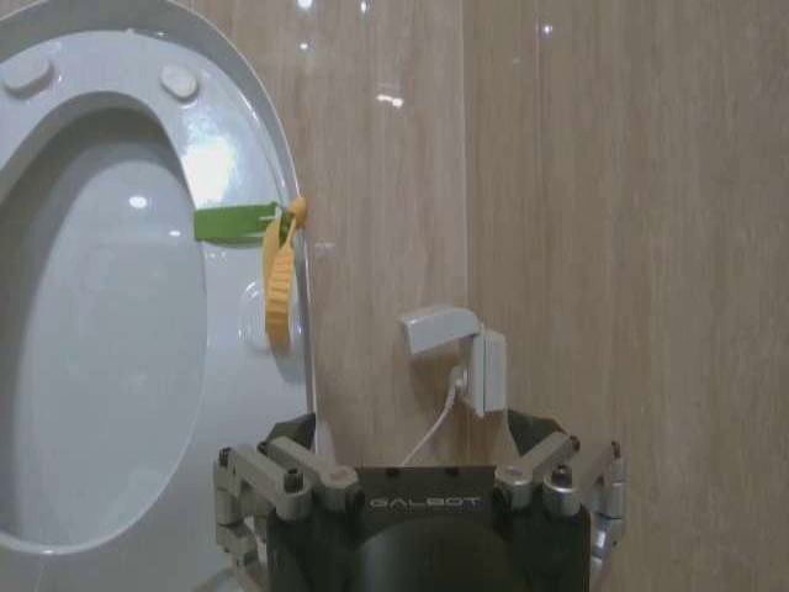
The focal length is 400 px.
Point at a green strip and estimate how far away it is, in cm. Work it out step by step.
Pixel: (239, 222)
Opposite edges: (193, 228), (271, 221)
Apparent span = sqrt((271 - 193)**2 + (228 - 221)**2) = 78 px
True span ~ 6.8 cm
Distance = focal length * true span / apparent span = 400 * 6.8 / 78 = 34.9 cm
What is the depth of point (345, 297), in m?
0.674
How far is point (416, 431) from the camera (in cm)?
69.4
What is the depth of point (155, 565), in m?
0.310
